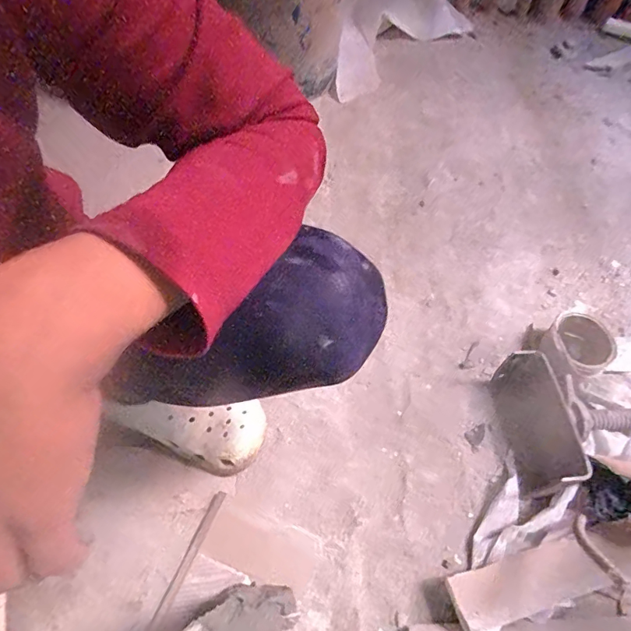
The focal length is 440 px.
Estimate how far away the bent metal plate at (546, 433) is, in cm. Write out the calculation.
Edges: (511, 353), (560, 487)
Real size ≈ 18.3 cm
Size in pixels = √((560 - 511)² + (487 - 353)²) = 143 px
Distance = focal length · real size / size in pixels = 440 · 18.3 / 143 = 56.3 cm
